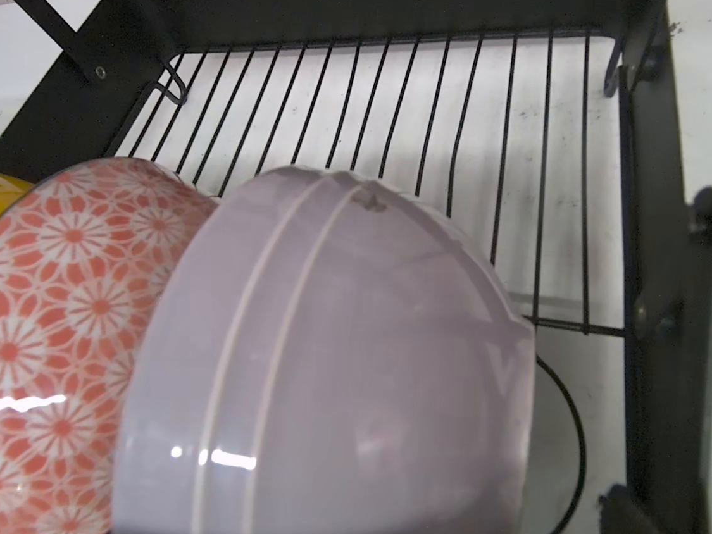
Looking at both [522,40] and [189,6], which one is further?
[189,6]

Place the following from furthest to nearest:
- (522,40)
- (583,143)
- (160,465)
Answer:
(522,40) > (583,143) > (160,465)

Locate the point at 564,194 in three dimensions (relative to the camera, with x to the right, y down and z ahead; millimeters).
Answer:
(100, -32, 195)

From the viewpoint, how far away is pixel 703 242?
77 millimetres

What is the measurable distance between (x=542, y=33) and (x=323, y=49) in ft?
0.429

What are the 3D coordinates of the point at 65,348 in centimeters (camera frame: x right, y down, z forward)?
(-6.1, 1.6, 9.6)

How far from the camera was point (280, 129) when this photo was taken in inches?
10.11

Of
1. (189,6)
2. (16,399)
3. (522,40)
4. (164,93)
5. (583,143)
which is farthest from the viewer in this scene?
(164,93)

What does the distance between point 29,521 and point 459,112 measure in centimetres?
21.7

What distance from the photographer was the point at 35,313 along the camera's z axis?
0.097 meters

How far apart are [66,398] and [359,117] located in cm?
19.0

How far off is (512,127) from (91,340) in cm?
20.0

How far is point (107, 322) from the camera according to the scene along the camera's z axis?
9.9 centimetres

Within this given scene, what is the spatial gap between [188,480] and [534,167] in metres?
0.193

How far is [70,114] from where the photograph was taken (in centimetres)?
24.2

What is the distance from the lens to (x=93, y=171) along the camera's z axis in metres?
0.120

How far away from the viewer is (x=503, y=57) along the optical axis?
0.749 ft

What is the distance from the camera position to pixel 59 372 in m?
0.095

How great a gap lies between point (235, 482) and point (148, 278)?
0.185 feet

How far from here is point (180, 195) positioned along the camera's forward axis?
127 millimetres

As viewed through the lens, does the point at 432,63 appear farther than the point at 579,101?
Yes

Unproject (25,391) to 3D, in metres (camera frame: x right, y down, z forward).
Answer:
(-0.067, 0.024, 0.094)

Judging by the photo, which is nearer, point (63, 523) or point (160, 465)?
point (160, 465)
